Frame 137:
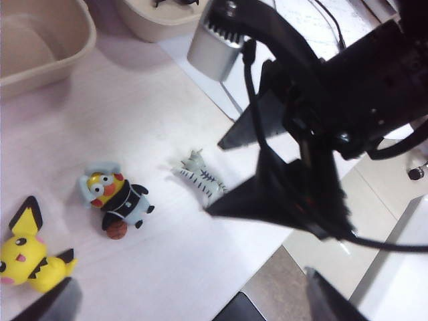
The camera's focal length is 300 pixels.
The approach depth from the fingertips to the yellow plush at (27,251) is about three inches.
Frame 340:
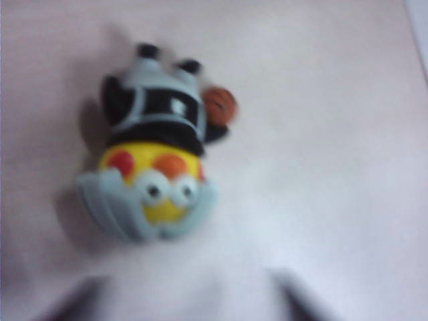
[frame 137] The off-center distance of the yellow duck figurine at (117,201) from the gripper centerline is three inches left.
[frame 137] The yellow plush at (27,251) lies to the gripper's left.
